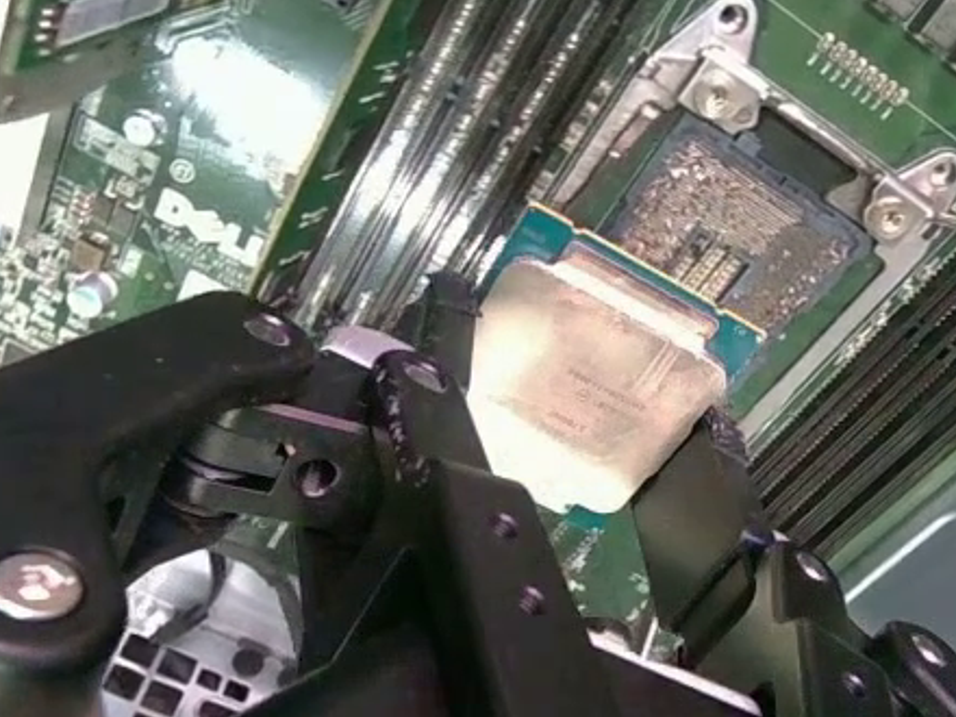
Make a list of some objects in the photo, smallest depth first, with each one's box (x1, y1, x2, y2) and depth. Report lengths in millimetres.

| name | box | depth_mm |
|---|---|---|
| metal CPU socket | [469, 241, 728, 513] | 143 |
| metal CPU socket | [604, 122, 871, 337] | 184 |
| blue-topped capacitor | [65, 272, 120, 319] | 201 |

